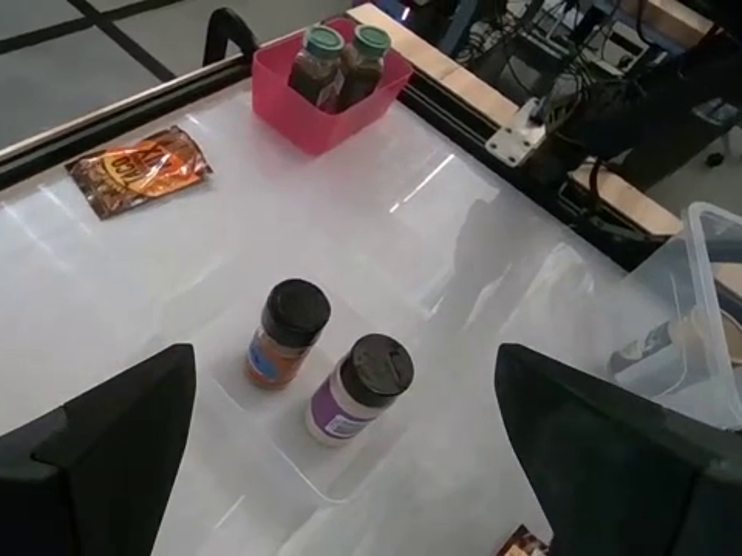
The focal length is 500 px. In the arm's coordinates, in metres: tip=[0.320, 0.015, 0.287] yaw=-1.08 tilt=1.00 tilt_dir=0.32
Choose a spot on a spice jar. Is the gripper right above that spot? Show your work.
Spice jar: at (368, 380)
Spot straight below the gripper: below the image
Offset right in the image: about 0.079 m
Offset up in the image: about 0.088 m
Image right, in the arm's axes = (cos(yaw), sin(yaw)) = (cos(-1.08), sin(-1.08)) = (0.471, -0.882)
Image up, in the arm's axes = (-sin(yaw), cos(yaw)) = (0.882, 0.471)
Move = offset right * image right + offset up * image up = 0.079 * (0.471, -0.882) + 0.088 * (0.882, 0.471) = (0.115, -0.028) m
Goal = tip + move = (0.320, 0.015) + (0.115, -0.028) = (0.435, -0.013) m
Length of the move = sqrt(0.115^2 + (-0.028)^2) = 0.118 m
Lined up (within 0.02 m)? 0.118 >= 0.02, so no
